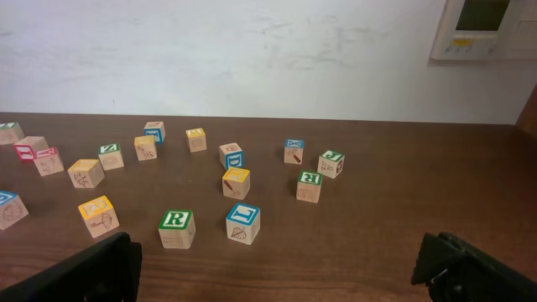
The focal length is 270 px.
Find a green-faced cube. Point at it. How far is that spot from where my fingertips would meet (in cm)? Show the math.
Where the fingertips would meet: pixel (265, 250), depth ≈ 9.5 cm
Green-faced cube: pixel (178, 226), depth ≈ 29.3 cm
Forward = object depth - fingertip depth = 29.3 - 9.5 = 19.8 cm
Right of the fingertips ≈ -9.5 cm
Down from the fingertips ≈ 4.8 cm
Total distance = √(forward² + right² + down²) = √(19.8² + (-9.5)² + 4.8²) = 22.5 cm
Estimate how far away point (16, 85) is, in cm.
61.0
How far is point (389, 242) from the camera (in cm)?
32.6
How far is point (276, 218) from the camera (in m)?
0.357
